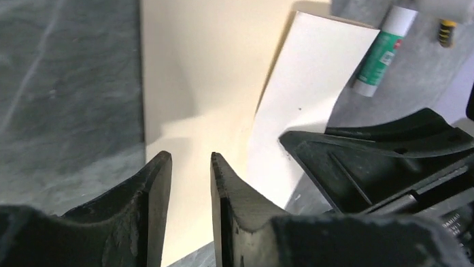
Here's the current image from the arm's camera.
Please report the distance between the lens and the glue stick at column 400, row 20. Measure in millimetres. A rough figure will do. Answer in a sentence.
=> The depth is 246 mm.
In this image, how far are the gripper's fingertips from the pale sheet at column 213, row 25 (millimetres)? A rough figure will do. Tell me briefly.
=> Around 67 mm, I'd say.
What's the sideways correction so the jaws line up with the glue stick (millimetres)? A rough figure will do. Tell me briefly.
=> Roughly 173 mm right.
